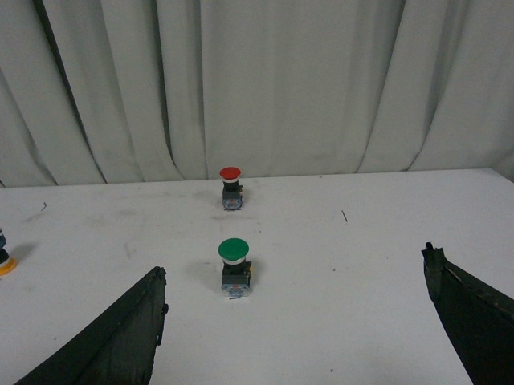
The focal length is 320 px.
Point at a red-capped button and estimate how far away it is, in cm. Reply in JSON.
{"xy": [229, 172], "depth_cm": 58.2}
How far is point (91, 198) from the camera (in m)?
0.663
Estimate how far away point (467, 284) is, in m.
0.083
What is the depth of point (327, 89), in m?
0.593
